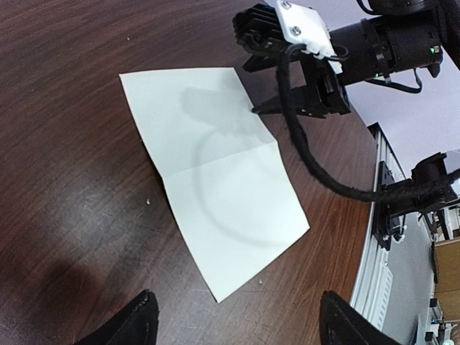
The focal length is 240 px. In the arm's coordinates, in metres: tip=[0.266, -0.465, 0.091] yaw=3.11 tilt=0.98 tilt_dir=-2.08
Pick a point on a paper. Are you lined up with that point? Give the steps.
Paper: pixel (214, 154)
Where the gripper would land if lowered straight down: (172, 291)
Gap right in the picture ≈ 0.028 m
Gap up in the picture ≈ 0.118 m
Picture right, in the arm's axes = (cos(yaw), sin(yaw)) = (cos(3.11), sin(3.11)) = (-1.000, 0.032)
Picture up, in the arm's axes = (-sin(yaw), cos(yaw)) = (-0.032, -1.000)
Move = gap right × picture right + gap up × picture up = 0.028 × (-1.000, 0.032) + 0.118 × (-0.032, -1.000) = (-0.032, -0.117) m
Goal = tip + move = (0.266, -0.465) + (-0.032, -0.117) = (0.234, -0.582) m
Length of the move = √((-0.032)² + (-0.117)²) = 0.121 m
Lined up (within 0.02 m)? 0.121 ≥ 0.02, so no
